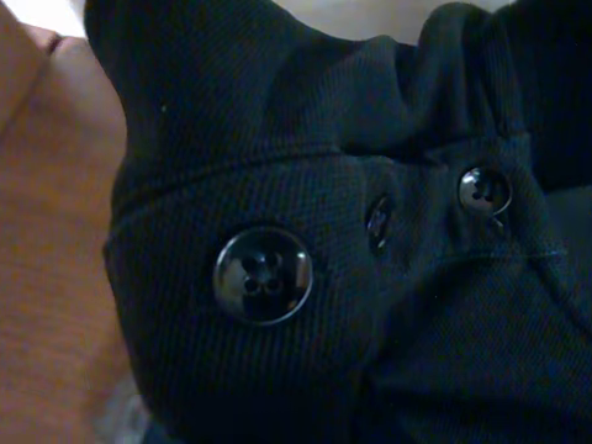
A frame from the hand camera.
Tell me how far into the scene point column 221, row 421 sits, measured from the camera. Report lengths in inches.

about 2.6 inches

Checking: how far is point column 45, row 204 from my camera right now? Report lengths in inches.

about 11.7 inches

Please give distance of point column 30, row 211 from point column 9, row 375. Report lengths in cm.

about 11.1 centimeters

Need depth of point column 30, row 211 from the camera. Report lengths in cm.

about 29.5 centimeters

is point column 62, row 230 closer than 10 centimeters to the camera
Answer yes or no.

no

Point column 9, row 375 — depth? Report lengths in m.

about 0.260 meters

